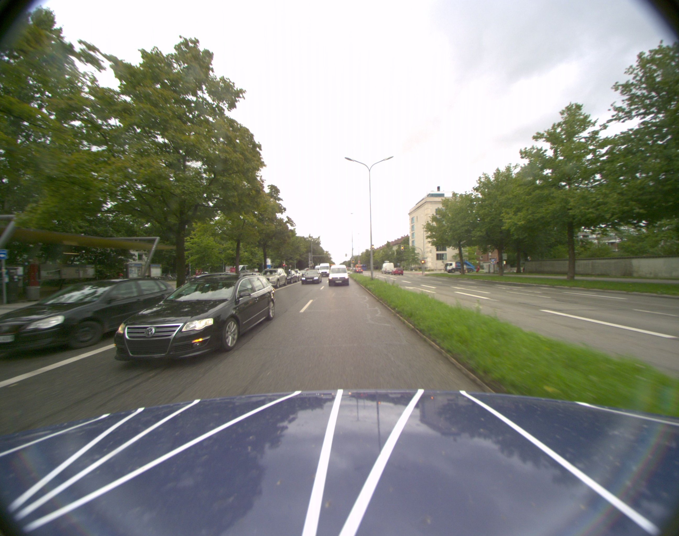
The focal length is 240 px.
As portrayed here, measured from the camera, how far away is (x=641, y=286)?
14588 mm

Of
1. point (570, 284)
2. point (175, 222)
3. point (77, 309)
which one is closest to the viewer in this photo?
point (77, 309)

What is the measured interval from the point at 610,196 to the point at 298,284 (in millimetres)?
23148

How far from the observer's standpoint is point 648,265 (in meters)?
22.8

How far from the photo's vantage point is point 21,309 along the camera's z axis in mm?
10442

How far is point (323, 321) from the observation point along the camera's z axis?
24.6ft

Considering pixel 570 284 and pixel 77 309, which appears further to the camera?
pixel 570 284

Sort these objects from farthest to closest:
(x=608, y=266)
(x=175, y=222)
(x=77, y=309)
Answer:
(x=608, y=266), (x=175, y=222), (x=77, y=309)

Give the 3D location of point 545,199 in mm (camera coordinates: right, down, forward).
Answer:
(16899, -5909, 19648)

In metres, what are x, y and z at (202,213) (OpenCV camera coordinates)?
(-8.15, -3.37, 14.08)

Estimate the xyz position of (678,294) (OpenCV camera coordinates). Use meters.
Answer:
(16.18, 1.15, 11.42)

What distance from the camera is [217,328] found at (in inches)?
163

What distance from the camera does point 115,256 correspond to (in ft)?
79.2

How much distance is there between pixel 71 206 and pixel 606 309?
20.1m

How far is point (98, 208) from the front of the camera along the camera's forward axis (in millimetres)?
8284

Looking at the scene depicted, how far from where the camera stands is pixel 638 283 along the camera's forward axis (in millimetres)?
15777

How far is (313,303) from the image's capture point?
436 inches

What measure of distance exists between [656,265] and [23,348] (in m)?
39.6

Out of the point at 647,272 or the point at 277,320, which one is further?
the point at 647,272

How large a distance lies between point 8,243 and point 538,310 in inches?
898

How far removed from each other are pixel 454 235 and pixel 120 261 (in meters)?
36.9

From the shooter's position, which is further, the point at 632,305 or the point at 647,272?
the point at 647,272

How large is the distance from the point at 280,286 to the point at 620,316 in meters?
19.1
